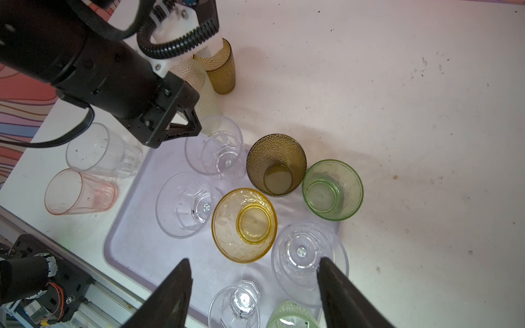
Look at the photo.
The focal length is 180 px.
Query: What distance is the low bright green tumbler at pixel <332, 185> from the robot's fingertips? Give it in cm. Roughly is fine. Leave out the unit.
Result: 24
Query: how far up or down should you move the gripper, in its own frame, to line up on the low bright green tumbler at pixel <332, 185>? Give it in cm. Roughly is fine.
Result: 8 down
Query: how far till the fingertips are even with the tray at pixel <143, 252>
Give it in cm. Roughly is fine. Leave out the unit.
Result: 17
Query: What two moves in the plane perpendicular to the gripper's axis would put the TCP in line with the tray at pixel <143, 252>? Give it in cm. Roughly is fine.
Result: 19 to the left / 20 down
